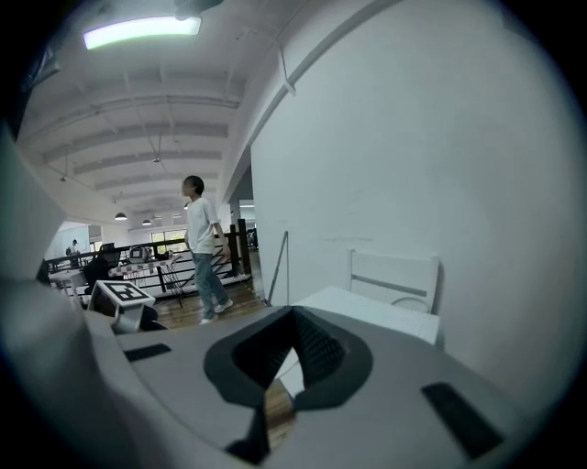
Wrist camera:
### Find out if pixel (181, 224) is farther than 9 m from the camera
Write 1 for yes and 0 for no.
0

### Pixel (276, 124) is how far from the camera?
Approximately 1.025 m.

### Depth order question: does pixel (240, 223) come after pixel (369, 248) going away from the camera? Write 1 for yes and 0 for no.
1

### farther from camera: pixel (172, 213) than pixel (280, 135)? Write 1 for yes and 0 for no.
1

